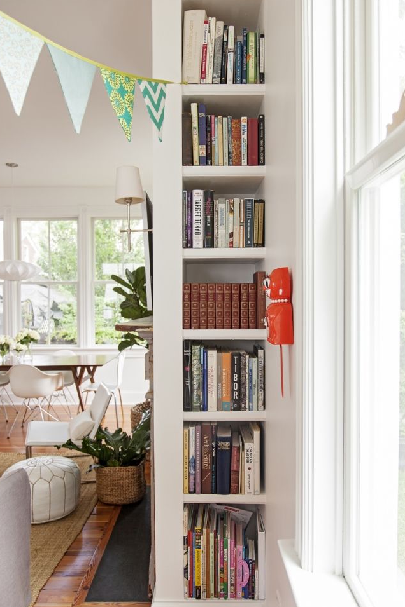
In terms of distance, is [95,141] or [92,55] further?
[95,141]

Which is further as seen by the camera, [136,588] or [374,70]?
[136,588]

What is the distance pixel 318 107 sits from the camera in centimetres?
107

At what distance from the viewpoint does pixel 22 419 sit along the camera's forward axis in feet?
17.6

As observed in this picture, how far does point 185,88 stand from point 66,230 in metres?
4.71

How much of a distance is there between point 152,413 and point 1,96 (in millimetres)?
2724

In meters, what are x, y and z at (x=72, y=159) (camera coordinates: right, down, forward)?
(-1.37, -1.52, 5.04)

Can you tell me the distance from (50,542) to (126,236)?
418 cm

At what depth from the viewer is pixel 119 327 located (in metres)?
2.25

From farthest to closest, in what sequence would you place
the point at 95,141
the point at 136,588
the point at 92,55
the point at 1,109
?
the point at 95,141 > the point at 1,109 > the point at 92,55 > the point at 136,588

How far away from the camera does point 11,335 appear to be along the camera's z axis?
6.26m

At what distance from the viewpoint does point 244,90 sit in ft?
6.15

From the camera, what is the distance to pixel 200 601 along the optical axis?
189 centimetres

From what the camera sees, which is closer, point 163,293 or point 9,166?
point 163,293

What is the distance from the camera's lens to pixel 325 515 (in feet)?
3.49

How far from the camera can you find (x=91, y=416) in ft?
10.8

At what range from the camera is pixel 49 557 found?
2482 mm

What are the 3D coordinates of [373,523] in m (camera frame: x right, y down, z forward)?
(0.34, 0.44, 0.95)

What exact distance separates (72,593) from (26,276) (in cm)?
356

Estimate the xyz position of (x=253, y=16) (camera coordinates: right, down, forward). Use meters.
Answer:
(0.22, -1.23, 2.05)

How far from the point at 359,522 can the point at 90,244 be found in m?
5.66

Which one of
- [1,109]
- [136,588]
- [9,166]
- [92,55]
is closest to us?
[136,588]

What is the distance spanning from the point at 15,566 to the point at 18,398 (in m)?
4.77
